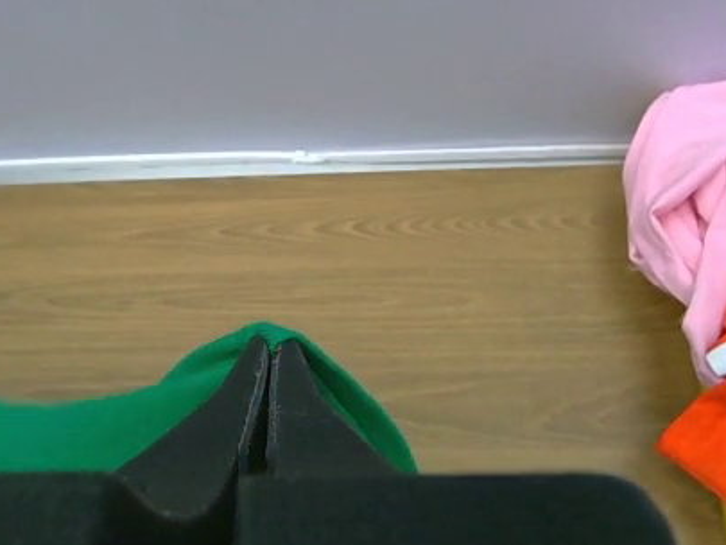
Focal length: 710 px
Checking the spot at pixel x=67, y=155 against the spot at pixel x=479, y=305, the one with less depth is the spot at pixel x=479, y=305.
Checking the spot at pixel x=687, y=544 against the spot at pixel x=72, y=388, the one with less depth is the spot at pixel x=687, y=544.
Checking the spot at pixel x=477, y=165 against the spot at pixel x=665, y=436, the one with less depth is the spot at pixel x=665, y=436.
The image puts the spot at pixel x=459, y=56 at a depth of 0.582 meters.
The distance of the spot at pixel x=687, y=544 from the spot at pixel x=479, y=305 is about 0.220 meters.
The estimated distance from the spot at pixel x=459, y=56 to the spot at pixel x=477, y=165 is 0.115 meters.
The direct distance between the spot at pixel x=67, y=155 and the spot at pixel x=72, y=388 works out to 0.268 meters.
